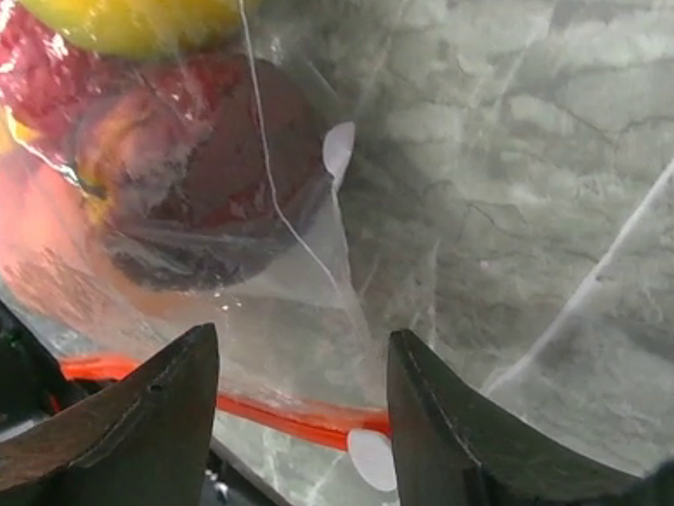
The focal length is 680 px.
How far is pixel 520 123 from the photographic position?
15.9 centimetres

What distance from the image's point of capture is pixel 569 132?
151 mm

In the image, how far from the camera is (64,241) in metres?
0.20

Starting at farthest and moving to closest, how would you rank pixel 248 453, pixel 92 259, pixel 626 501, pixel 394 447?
pixel 248 453, pixel 92 259, pixel 394 447, pixel 626 501

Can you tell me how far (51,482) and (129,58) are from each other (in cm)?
12.2

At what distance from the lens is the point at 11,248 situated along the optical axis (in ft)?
0.73

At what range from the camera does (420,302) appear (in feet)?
0.65

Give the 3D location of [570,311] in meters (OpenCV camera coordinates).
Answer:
(0.056, 0.014, 0.164)

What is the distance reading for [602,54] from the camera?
14.1 centimetres

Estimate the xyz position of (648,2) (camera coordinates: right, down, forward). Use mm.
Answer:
(60, -48, 132)

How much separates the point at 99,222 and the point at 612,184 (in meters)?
0.12

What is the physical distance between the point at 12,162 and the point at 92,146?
59 mm

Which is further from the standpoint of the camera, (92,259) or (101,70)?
(92,259)

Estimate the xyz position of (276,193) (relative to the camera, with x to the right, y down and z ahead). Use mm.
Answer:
(-15, -15, 173)

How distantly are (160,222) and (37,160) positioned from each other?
2.19 inches

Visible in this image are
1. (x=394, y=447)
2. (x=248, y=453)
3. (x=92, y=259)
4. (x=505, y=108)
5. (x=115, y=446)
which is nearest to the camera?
(x=115, y=446)

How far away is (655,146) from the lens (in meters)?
0.14

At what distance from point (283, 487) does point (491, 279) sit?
0.16 metres

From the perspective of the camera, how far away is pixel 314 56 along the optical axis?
19.8cm

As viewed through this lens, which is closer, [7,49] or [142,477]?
[142,477]

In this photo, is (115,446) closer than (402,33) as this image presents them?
Yes

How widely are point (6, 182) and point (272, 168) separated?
0.10 meters

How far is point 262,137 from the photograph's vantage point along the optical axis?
6.72 inches
